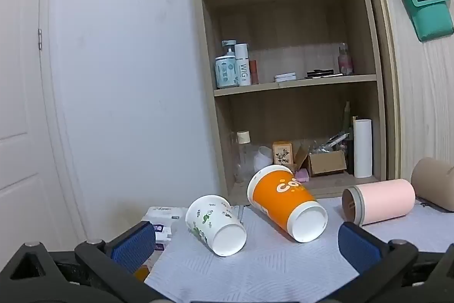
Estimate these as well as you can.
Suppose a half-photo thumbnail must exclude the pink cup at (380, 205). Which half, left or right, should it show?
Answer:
left
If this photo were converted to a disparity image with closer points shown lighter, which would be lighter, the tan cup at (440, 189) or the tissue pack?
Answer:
the tan cup
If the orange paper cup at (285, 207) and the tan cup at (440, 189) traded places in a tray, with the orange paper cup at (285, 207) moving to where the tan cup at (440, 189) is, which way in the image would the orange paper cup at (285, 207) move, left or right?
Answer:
right
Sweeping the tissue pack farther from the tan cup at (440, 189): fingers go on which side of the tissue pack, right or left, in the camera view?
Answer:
right
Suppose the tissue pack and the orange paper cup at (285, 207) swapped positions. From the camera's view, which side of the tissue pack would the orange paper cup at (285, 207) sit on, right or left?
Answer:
left
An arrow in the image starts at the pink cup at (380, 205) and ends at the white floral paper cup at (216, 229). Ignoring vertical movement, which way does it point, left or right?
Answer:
left
